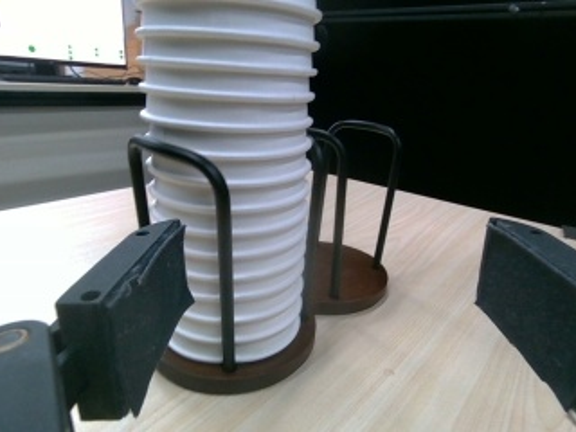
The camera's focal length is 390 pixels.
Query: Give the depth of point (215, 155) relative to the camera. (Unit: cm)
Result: 16.9 cm or so.
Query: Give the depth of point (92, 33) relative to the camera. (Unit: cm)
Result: 157.6 cm or so.
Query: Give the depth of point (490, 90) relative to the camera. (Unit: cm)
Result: 96.4 cm or so.
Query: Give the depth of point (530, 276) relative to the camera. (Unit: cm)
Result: 8.0 cm or so.
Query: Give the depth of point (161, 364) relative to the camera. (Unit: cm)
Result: 21.2 cm or so.
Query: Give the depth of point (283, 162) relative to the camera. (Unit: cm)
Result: 18.4 cm or so.
